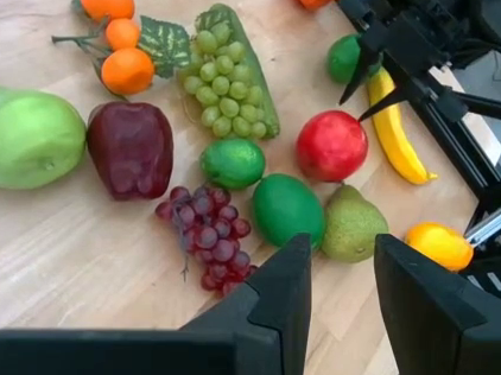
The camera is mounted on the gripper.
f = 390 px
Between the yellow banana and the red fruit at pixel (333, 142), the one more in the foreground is the red fruit.
